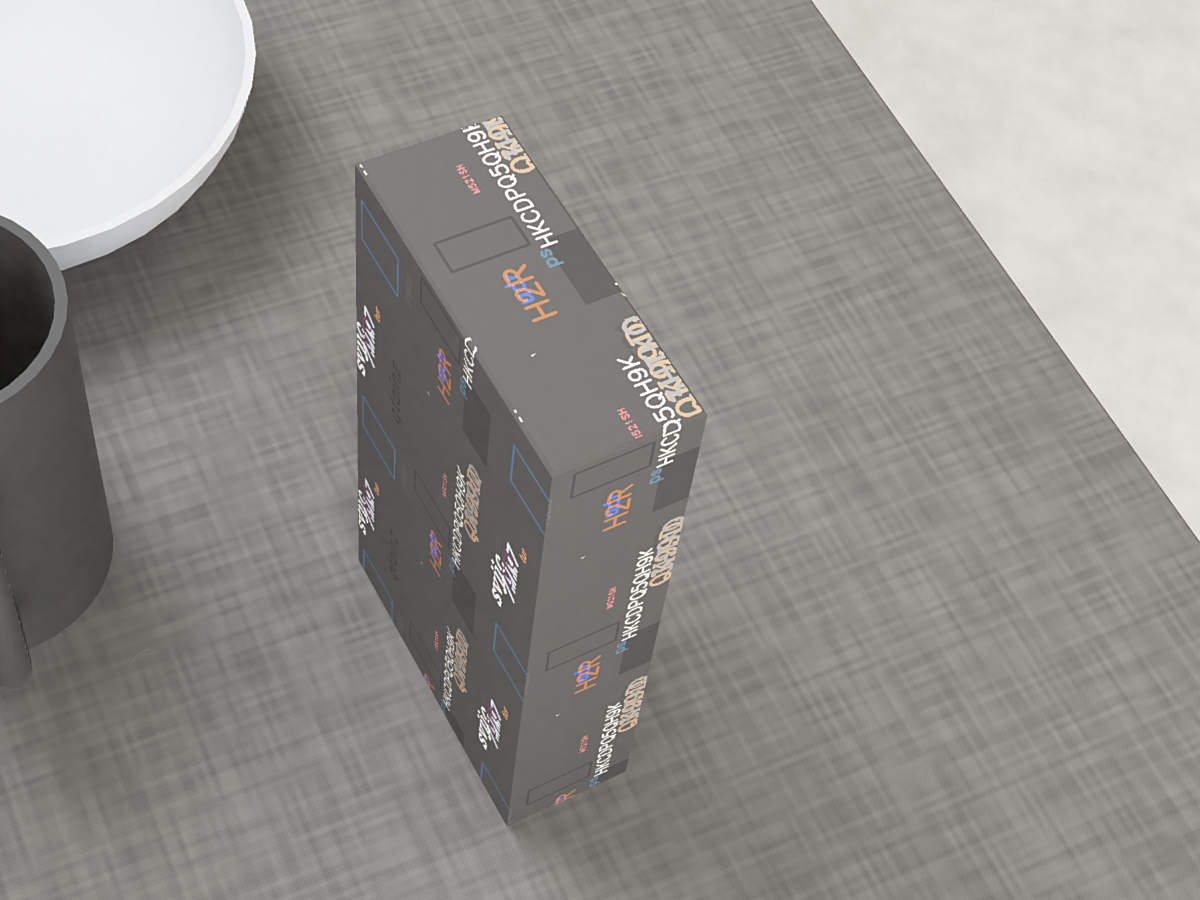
relative depth pixel column 1047, row 851 wrt the box at column 513, row 461	12.9cm
pixel column 420, row 886 distance from the box at column 513, row 461	15.8cm
camera depth of pixel column 603, row 733	53.2cm
depth to pixel column 420, row 886	53.8cm
sensor-to-pixel column 563, row 482 distance	41.6cm
depth of pixel column 361, row 503	56.4cm
